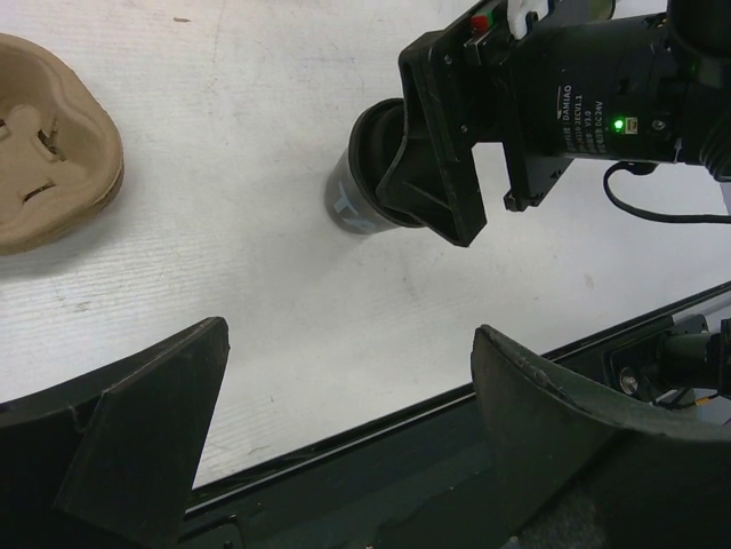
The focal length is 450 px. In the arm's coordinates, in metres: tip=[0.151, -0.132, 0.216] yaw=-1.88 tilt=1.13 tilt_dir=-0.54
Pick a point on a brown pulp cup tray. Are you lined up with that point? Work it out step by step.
Brown pulp cup tray: at (59, 140)
Going straight down, the gripper lands at: (236, 349)
Error right in the image ≈ -0.122 m
Error up in the image ≈ 0.123 m
Image right, in the arm's axes = (cos(yaw), sin(yaw)) = (cos(-1.88), sin(-1.88)) = (-0.304, -0.953)
Image up, in the arm's axes = (-sin(yaw), cos(yaw)) = (0.953, -0.304)
Move = error right × image right + error up × image up = -0.122 × (-0.304, -0.953) + 0.123 × (0.953, -0.304) = (0.154, 0.079) m
Target = tip + move = (0.151, -0.132) + (0.154, 0.079) = (0.305, -0.053) m
Distance to move = √(0.154² + 0.079²) = 0.173 m
Lined up (within 0.02 m)? 0.173 ≥ 0.02, so no
